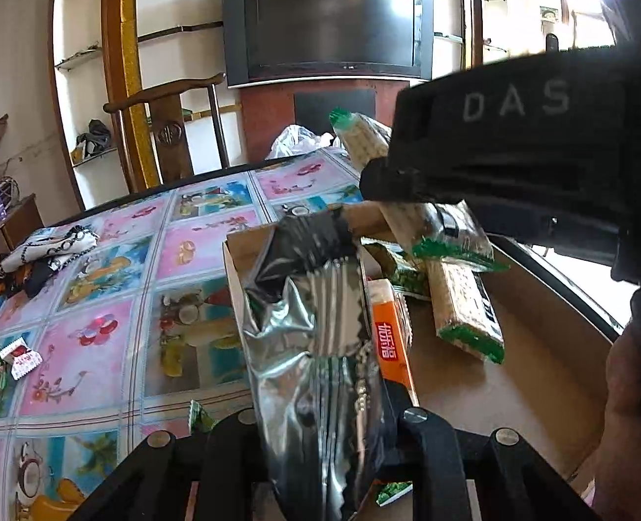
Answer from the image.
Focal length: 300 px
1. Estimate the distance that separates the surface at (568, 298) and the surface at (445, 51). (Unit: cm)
approx. 220.7 centimeters
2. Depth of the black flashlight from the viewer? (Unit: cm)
I don't see any black flashlight in this image.
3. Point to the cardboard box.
(521, 380)
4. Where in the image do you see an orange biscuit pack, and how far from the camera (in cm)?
(390, 341), 14.0 centimeters
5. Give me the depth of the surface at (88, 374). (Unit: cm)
approx. 18.4 centimeters
